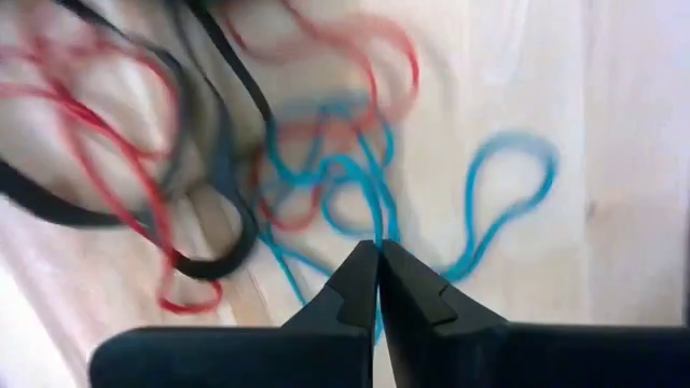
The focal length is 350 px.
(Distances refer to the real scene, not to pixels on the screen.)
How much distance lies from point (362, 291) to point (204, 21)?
117 mm

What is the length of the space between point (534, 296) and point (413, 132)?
4.31 inches

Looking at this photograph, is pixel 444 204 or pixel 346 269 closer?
pixel 346 269

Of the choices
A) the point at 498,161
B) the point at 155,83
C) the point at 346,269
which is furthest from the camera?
the point at 498,161

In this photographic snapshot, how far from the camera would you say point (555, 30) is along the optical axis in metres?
0.140

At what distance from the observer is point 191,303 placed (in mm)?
165

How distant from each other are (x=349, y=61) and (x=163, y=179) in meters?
0.090

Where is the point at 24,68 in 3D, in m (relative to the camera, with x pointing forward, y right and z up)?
(0.128, -0.120, 0.048)

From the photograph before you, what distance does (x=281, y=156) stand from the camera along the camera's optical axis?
0.147 m

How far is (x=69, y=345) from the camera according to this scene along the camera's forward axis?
16.8 centimetres

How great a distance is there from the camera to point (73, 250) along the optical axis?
0.504 feet

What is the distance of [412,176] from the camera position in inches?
6.08

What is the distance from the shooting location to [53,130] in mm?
136

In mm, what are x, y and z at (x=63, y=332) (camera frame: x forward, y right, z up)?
(166, -137, -65)

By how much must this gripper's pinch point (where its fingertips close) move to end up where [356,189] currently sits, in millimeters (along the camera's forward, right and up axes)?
(45, -6, 23)

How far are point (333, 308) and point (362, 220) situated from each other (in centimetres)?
9.7

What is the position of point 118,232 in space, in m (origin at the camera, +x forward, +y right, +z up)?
(0.153, -0.101, -0.016)

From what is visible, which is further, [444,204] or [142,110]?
[444,204]

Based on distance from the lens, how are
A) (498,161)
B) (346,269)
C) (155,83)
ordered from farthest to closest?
1. (498,161)
2. (155,83)
3. (346,269)

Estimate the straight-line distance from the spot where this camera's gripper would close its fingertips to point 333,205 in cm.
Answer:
5.1

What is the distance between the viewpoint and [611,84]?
0.486ft

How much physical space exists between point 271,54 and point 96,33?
63 mm

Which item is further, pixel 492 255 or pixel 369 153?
pixel 492 255

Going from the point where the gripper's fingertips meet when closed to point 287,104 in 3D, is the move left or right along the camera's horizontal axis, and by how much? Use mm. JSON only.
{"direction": "left", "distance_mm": 34}

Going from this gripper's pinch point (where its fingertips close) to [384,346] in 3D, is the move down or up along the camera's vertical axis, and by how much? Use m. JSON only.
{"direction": "down", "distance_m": 0.059}

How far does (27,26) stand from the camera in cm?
12.5

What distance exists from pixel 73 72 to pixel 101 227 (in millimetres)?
62
